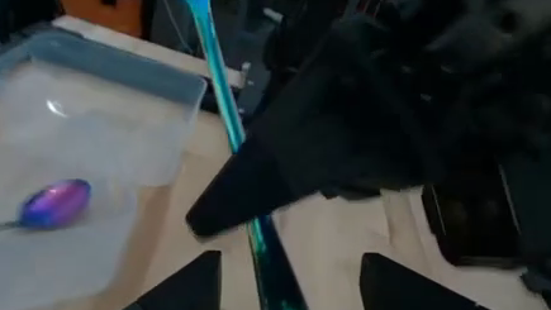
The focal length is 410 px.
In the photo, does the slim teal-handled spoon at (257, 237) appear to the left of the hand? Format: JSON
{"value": true}
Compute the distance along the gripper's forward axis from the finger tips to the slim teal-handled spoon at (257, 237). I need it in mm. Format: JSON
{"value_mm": 38}
